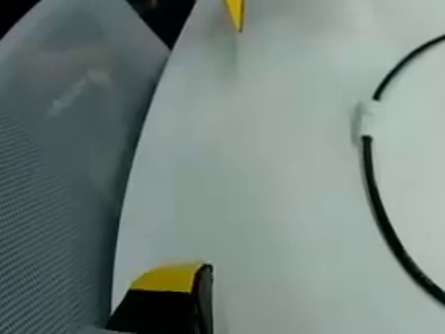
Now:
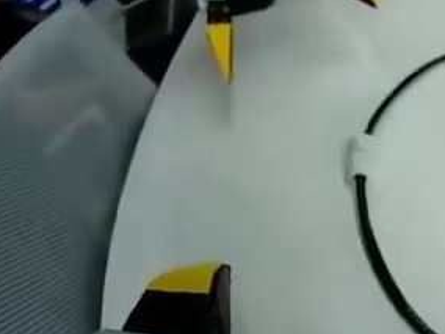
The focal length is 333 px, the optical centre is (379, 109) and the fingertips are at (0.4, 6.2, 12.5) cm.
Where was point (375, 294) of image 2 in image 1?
[378, 246]
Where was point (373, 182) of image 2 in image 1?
[379, 145]
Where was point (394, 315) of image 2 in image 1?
[395, 266]
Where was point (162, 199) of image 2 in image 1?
[174, 159]
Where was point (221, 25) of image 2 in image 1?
out of view
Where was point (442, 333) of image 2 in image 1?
[437, 281]
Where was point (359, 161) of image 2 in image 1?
[367, 123]
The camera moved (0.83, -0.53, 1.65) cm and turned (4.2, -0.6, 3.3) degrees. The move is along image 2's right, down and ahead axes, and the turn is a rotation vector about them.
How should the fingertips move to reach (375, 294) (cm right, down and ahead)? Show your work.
In image 1: (378, 246)
Lens distortion: too large to triangulate
Depth by eye ≈ 16.2 cm
Right of the camera ≈ -0.3 cm
Down from the camera ≈ 10.1 cm
From the fingertips = (right, down, depth) - fingertips = (-0.3, 10.1, 16.2) - (0.4, 6.2, 12.5) = (-0.7, 3.9, 3.7) cm
Is that point where the fingertips would close? no
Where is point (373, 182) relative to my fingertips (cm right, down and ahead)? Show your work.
In image 1: (379, 145)
Lens distortion: small
Without the rotation = (379, 145) rotated by (-4.2, 0.6, -3.3) degrees = (385, 170)
Disparity in x = 385 - 373 = 12 px
Pixels from centre = 385 - 379 = 6 px
Depth = (focal length * move right - pixels from centre * move ahead) / disparity = (333 * 0.83 - 6 * 1.65) / 12 = (276.39 - 9.9) / 12 = 266.49 / 12 = 22.2 cm
Right of the camera = (x - centre x) * depth / focal length = (373 - 379) * 22.2 / 333 = -0.4 cm
Down from the camera = (y - centre y) * depth / focal length = (182 - 109) * 22.2 / 333 = 4.9 cm
From the fingertips = (right, down, depth) - fingertips = (-0.4, 4.9, 22.2) - (0.4, 6.2, 12.5) = (-0.8, -1.3, 9.7) cm
Is that point where the fingertips would close? no
